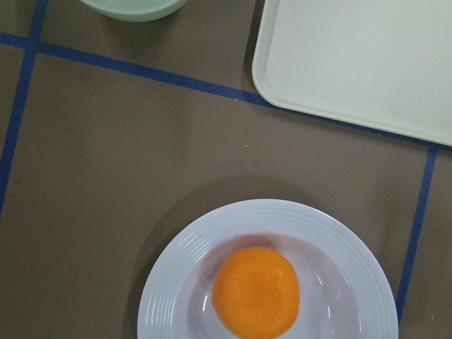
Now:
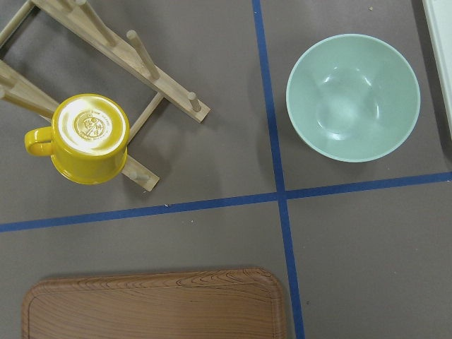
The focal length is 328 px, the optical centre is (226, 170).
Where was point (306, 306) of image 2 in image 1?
[15, 185]
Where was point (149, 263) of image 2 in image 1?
out of view
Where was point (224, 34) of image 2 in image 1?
out of view
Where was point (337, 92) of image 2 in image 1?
out of view
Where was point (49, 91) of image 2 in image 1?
out of view
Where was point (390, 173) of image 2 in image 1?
[173, 66]
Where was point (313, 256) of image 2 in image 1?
[45, 129]
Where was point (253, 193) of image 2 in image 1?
out of view
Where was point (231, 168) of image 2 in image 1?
out of view
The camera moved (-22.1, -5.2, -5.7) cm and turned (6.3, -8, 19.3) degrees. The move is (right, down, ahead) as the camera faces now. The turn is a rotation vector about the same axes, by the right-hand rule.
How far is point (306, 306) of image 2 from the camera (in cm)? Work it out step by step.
Same point in image 1: (15, 185)
Lens distortion: small
Corrected for the turn = (15, 185) rotated by (-6.3, 8, -19.3) degrees = (92, 277)
Disparity in x = 92 - 306 = -214 px
Pixels from centre = 92 - 226 = -134 px
Depth = (focal length × move right - pixels from centre × move ahead) / disparity = (328 × (-22.1) - (-134) × (-5.7)) / (-214) = (-7248.8 - 763.8) / (-214) = -8012.6 / (-214) = 37.4 cm
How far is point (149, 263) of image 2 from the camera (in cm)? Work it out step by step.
Same point in image 1: out of view, so can't triangulate
Depth by eye ≈ 38.6 cm
